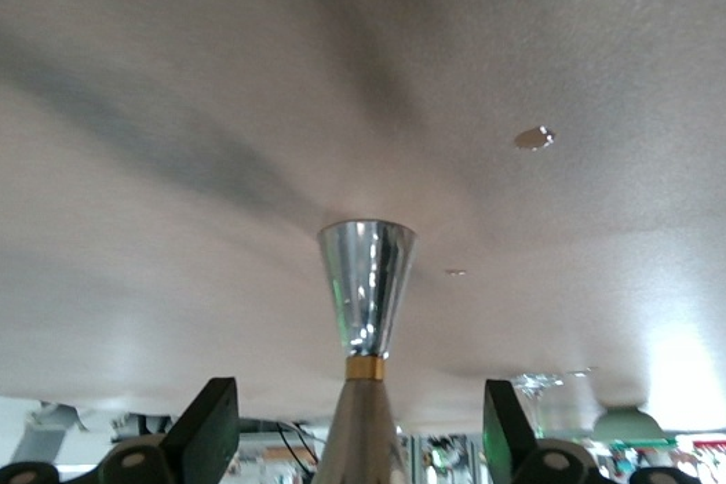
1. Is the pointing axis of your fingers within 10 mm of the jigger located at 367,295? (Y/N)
N
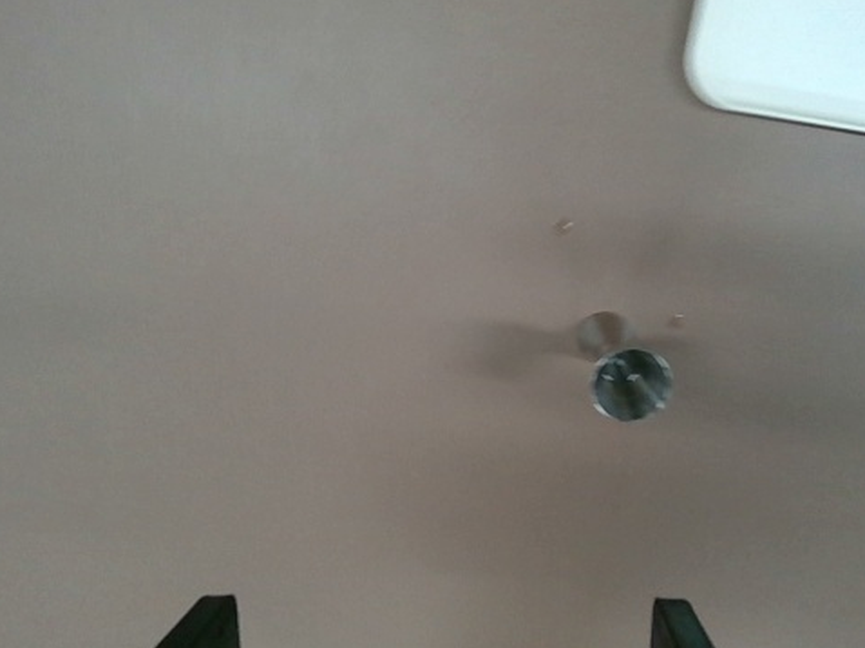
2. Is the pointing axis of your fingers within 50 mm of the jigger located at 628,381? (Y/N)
N
